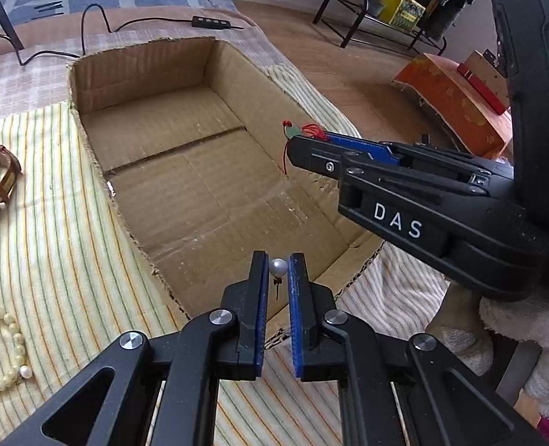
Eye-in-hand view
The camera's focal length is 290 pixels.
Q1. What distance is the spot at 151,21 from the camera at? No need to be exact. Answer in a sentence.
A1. In camera coordinates, the spot at 151,21 has a depth of 345 mm.

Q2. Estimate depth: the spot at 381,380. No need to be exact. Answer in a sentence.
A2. The depth at the spot at 381,380 is 56 mm.

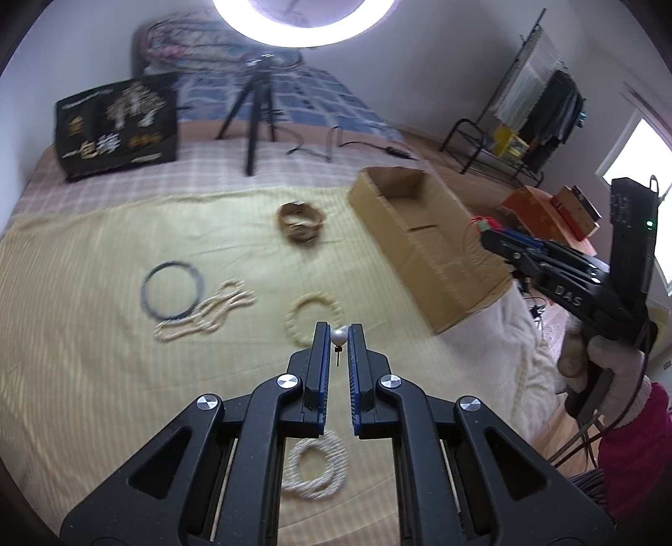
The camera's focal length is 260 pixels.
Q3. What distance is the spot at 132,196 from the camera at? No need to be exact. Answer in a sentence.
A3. In camera coordinates, the spot at 132,196 has a depth of 272 mm.

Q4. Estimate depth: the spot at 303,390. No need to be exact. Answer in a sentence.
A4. The depth at the spot at 303,390 is 76 mm.

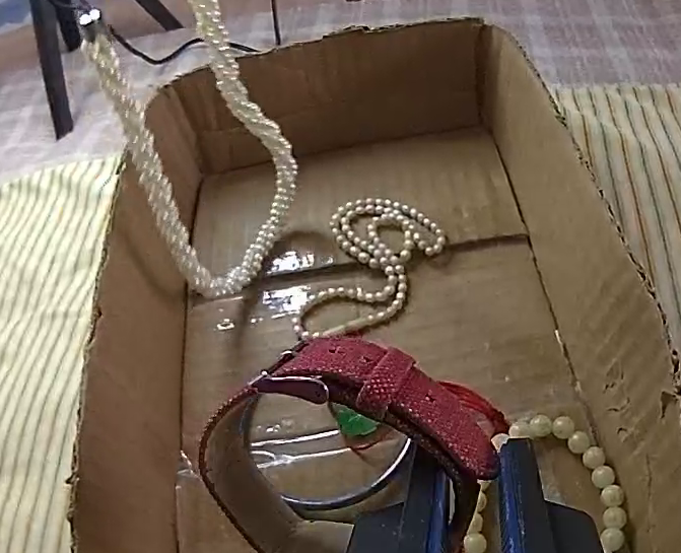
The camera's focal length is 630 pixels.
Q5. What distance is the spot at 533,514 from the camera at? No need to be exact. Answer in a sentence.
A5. In camera coordinates, the spot at 533,514 has a depth of 89 mm.

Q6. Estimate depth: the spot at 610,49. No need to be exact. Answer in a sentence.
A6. The depth at the spot at 610,49 is 351 mm.

